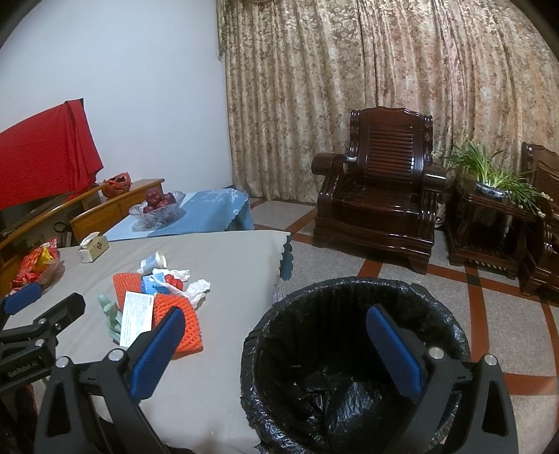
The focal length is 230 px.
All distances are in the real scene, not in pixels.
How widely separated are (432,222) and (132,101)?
2.486m

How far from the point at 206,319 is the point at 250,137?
2.480 metres

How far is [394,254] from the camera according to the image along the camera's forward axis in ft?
4.527

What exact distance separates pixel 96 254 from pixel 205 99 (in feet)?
7.381

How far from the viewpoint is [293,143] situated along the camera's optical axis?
2.283 m

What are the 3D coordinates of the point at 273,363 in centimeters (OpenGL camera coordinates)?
(-0.9, -21.9, -31.3)

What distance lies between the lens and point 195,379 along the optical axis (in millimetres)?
261

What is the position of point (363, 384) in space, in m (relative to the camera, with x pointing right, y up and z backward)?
(0.181, -0.327, -0.362)

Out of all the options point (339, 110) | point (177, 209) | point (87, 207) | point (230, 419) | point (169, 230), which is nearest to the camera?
point (230, 419)

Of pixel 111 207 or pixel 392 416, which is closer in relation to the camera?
pixel 392 416

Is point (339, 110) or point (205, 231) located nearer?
point (205, 231)

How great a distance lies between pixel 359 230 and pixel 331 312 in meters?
1.015

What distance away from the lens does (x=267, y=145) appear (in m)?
2.403

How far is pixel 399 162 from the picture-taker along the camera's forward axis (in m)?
1.552

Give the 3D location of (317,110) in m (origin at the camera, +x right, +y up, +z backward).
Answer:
(0.378, 1.174, -2.010)

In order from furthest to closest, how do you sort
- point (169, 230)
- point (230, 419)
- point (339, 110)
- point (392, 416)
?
point (339, 110) > point (169, 230) > point (392, 416) > point (230, 419)

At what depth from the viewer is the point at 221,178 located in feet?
8.816

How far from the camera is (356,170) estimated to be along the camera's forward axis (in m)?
1.734

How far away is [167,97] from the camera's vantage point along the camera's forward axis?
1793 mm

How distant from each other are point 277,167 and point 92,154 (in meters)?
1.883

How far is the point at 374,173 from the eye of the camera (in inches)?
65.60

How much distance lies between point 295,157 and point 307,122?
0.410m

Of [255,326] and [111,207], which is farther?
[111,207]
